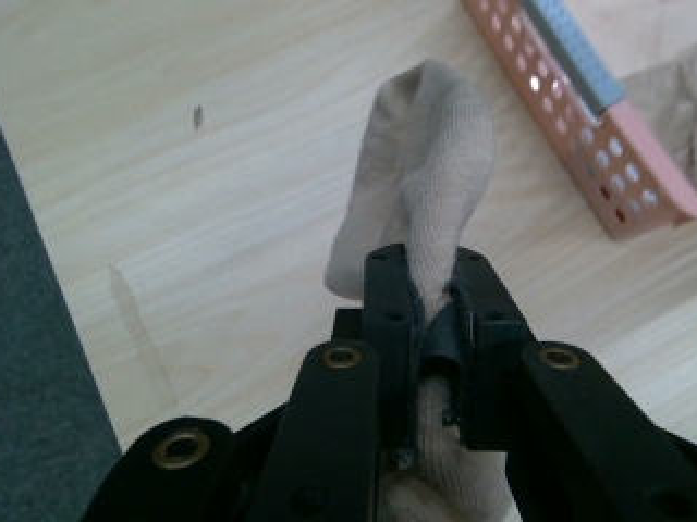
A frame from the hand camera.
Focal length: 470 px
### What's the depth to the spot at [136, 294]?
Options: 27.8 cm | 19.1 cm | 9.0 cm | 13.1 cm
27.8 cm

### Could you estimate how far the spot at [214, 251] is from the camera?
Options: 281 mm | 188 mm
281 mm

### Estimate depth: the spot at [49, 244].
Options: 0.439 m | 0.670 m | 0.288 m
0.288 m

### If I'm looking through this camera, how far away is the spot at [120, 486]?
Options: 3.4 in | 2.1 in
2.1 in

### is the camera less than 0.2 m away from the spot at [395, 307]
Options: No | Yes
Yes

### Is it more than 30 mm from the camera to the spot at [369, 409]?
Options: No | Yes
Yes

